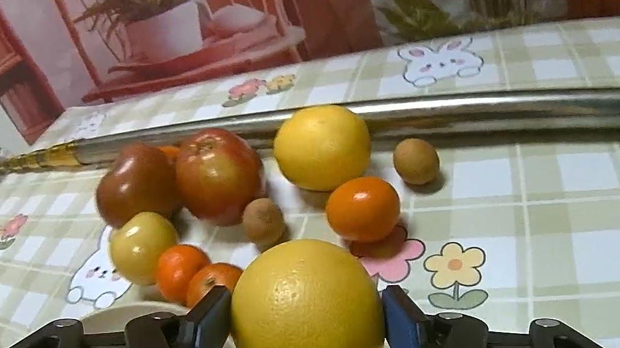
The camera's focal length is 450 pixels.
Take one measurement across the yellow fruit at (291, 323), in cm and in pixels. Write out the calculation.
Physical span ≈ 4.3 cm
Opposite edges: (231, 323), (383, 323)
Apparent span = 383 − 231 = 152 px
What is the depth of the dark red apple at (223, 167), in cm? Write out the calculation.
Physical span ≈ 5.6 cm
Opposite edges: (188, 209), (245, 142)
Apparent span = √((245 − 188)² + (209 − 142)²) = 88 px
Depth = focal length × physical span ÷ apparent span = 450 × 5.6 ÷ 88 = 28.6 cm
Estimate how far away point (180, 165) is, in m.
0.278
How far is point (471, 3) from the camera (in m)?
0.546
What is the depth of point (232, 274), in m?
0.223
